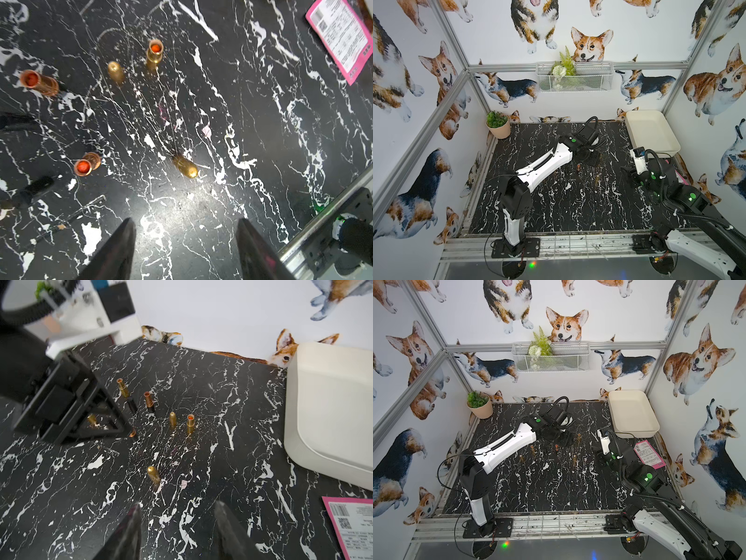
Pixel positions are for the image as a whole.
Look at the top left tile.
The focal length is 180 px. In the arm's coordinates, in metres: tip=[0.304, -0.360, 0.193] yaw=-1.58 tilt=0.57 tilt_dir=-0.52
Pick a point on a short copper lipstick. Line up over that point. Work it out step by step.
Short copper lipstick: at (87, 164)
Going straight down, the gripper lands at: (152, 167)
Error right in the picture ≈ -0.073 m
Error up in the picture ≈ 0.017 m
Picture right, in the arm's axes = (cos(yaw), sin(yaw)) = (cos(-1.58), sin(-1.58)) = (-0.009, -1.000)
Picture up, in the arm's axes = (-sin(yaw), cos(yaw)) = (1.000, -0.009)
Move = error right * picture right + error up * picture up = -0.073 * (-0.009, -1.000) + 0.017 * (1.000, -0.009) = (0.018, 0.073) m
Target = tip + move = (0.304, -0.360) + (0.018, 0.073) = (0.322, -0.287) m
Distance to move = sqrt(0.018^2 + 0.073^2) = 0.075 m
Lined up already (within 0.02 m)? 0.075 >= 0.02, so no
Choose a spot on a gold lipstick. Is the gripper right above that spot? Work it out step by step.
Gold lipstick: at (154, 51)
Going straight down, the gripper lands at: (152, 167)
Error right in the picture ≈ -0.004 m
Error up in the picture ≈ 0.137 m
Picture right, in the arm's axes = (cos(yaw), sin(yaw)) = (cos(-1.58), sin(-1.58)) = (-0.009, -1.000)
Picture up, in the arm's axes = (-sin(yaw), cos(yaw)) = (1.000, -0.009)
Move = error right * picture right + error up * picture up = -0.004 * (-0.009, -1.000) + 0.137 * (1.000, -0.009) = (0.137, 0.003) m
Target = tip + move = (0.304, -0.360) + (0.137, 0.003) = (0.441, -0.357) m
Distance to move = sqrt(0.137^2 + 0.003^2) = 0.137 m
Lined up (within 0.02 m)? 0.137 >= 0.02, so no
